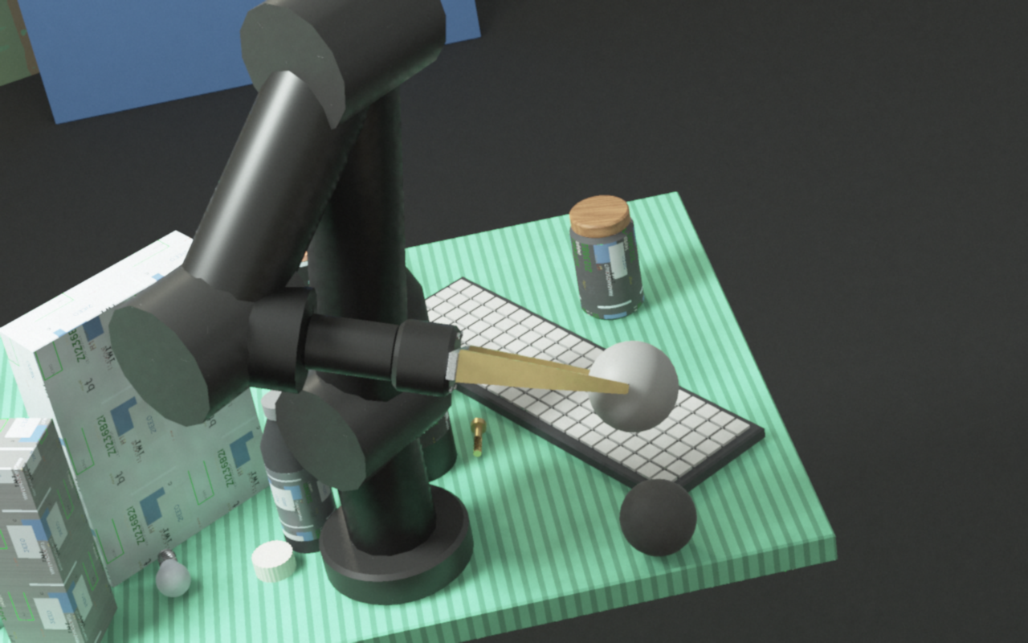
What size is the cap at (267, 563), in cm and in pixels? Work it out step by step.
Actual size: about 3.6 cm
Edges: (253, 567), (293, 556)
Size in pixels = sqrt((293 - 253)^2 + (567 - 556)^2) = 41 px
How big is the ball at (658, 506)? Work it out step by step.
Actual size: about 6.5 cm
Edges: (658, 479), (658, 556)
Size in pixels = 556 - 479 = 77 px
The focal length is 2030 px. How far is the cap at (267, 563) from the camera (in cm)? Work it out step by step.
Distance from the camera = focal length * actual size / size in pixels = 2030 * 3.6 / 41 = 178.2 cm
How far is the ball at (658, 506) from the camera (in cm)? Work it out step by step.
Distance from the camera = focal length * actual size / size in pixels = 2030 * 6.5 / 77 = 171.4 cm
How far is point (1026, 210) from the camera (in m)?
3.400
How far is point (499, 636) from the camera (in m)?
2.729
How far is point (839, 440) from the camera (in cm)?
296.7
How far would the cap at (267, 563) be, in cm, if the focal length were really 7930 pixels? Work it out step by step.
Distance from the camera = focal length * actual size / size in pixels = 7930 * 3.6 / 41 = 696.3 cm
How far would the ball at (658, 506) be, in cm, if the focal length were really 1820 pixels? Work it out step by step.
Distance from the camera = focal length * actual size / size in pixels = 1820 * 6.5 / 77 = 153.6 cm
